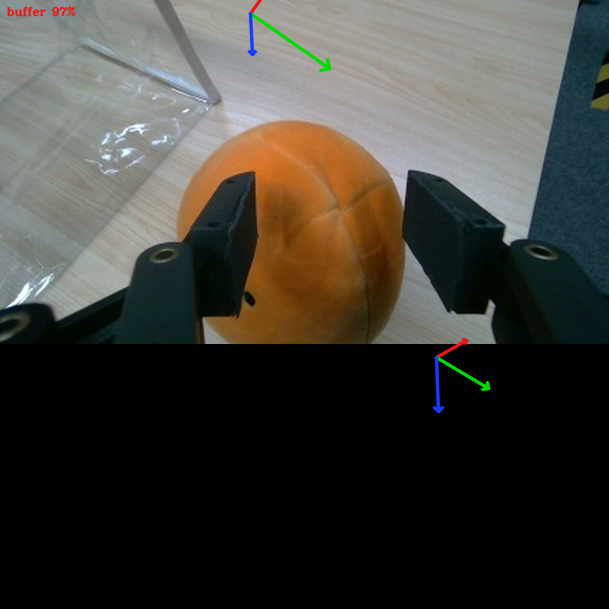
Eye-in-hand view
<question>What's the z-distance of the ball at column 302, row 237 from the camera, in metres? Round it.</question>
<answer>~0.11 metres.</answer>
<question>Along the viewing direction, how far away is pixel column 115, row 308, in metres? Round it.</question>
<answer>~0.06 metres.</answer>
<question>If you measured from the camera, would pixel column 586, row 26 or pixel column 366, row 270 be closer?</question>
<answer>Pixel column 366, row 270.</answer>
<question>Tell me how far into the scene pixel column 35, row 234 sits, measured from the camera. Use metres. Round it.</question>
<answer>~0.25 metres.</answer>
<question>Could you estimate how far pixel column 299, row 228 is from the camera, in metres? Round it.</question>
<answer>~0.11 metres.</answer>
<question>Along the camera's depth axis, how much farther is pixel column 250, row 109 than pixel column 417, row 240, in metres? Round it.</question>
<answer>~0.20 metres.</answer>
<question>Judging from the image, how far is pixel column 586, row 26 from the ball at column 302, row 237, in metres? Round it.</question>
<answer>~1.67 metres.</answer>
